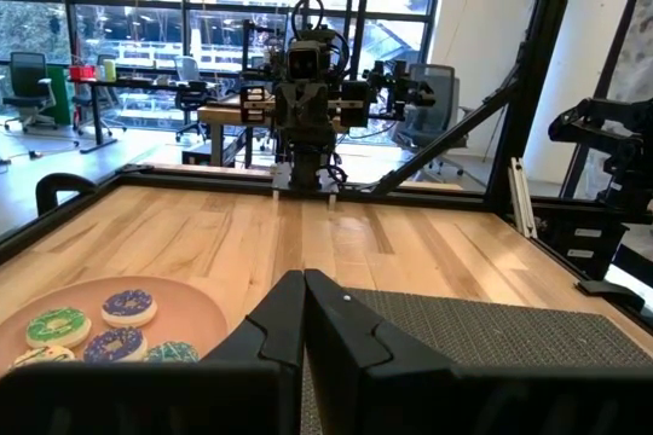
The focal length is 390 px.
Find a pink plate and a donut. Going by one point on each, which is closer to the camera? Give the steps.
Pink plate: at (188, 320), depth ~ 36.7 cm
Donut: at (58, 328), depth ~ 33.1 cm
Comparison: 33.1 < 36.7
Answer: donut
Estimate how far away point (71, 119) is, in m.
4.35
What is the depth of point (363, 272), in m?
0.49
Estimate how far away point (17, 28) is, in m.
4.05
